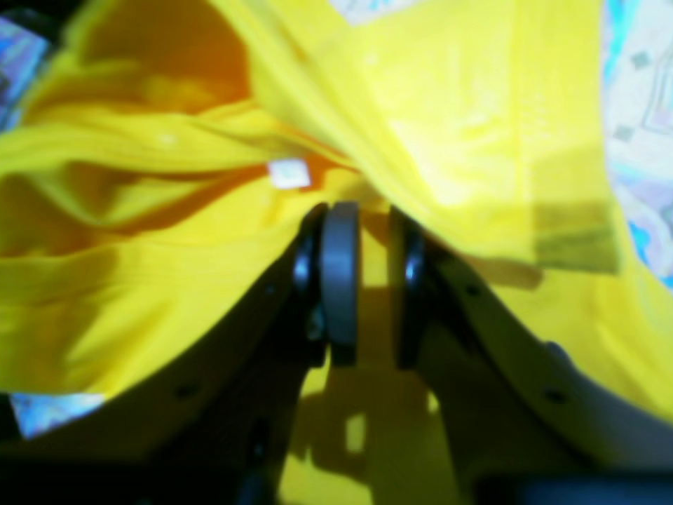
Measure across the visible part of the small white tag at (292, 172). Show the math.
True size ≈ 1.5 cm
Opposite edges: (270, 175), (308, 171)
Size in pixels = √((308 − 270)² + (175 − 171)²) = 38 px
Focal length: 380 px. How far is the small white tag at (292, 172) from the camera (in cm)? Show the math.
Depth = focal length × true size / size in pixels = 380 × 1.5 / 38 = 15.0 cm
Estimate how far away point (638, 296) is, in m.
0.13
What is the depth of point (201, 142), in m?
0.14
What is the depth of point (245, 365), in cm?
6.3
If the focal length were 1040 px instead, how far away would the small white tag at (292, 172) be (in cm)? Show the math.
Depth = focal length × true size / size in pixels = 1040 × 1.5 / 38 = 41.1 cm
